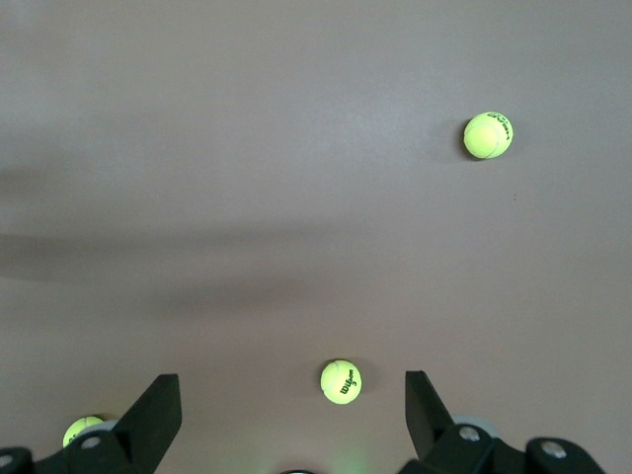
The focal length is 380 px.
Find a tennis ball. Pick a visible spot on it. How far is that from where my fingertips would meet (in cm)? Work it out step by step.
Where the fingertips would meet: at (293, 377), depth: about 16.4 cm
Tennis ball: at (488, 135), depth: about 54.3 cm
Ahead = object depth - fingertip depth = 54.3 - 16.4 = 37.9 cm
Right of the fingertips: about 25.4 cm
Down from the fingertips: about -20.7 cm
Total distance = sqrt(ahead^2 + right^2 + down^2) = sqrt(37.9^2 + 25.4^2 + (-20.7)^2) = 50.1 cm
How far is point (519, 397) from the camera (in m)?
0.674
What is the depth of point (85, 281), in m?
0.652
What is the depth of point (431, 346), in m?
0.660
